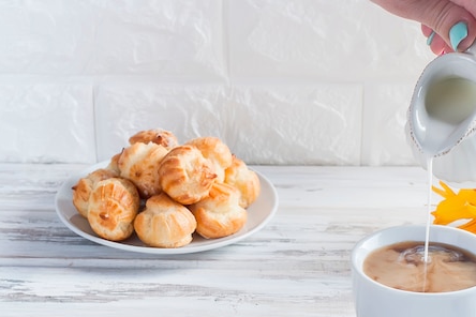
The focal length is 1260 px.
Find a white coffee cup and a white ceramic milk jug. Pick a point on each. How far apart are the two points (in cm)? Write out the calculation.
White coffee cup: pixel (433, 316), depth ≈ 77.2 cm
White ceramic milk jug: pixel (462, 120), depth ≈ 82.1 cm
Offset across the image ≈ 12.7 cm
Depth offset = 82.1 - 77.2 = 4.9 cm
Straight-line distance = sqrt(offset across the image^2 + depth offset^2) = sqrt(12.7^2 + 4.9^2) = 13.6 cm
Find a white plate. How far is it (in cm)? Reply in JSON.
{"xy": [197, 242], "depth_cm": 99.7}
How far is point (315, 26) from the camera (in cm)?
115.8
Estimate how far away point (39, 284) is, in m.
0.947
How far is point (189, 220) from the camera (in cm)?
98.5
